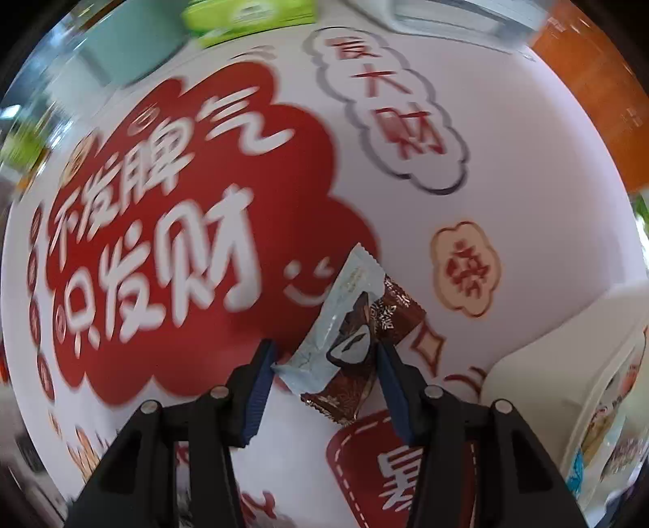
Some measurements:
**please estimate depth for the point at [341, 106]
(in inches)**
5.4 in from the camera.

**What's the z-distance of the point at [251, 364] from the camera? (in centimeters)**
The camera is 9.6 cm from the point at [251, 364].

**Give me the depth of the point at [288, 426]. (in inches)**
That's 4.6 in.

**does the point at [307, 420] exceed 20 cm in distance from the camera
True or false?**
false

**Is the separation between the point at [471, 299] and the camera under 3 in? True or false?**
false

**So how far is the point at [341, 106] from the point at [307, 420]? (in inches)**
My estimate is 7.6 in.

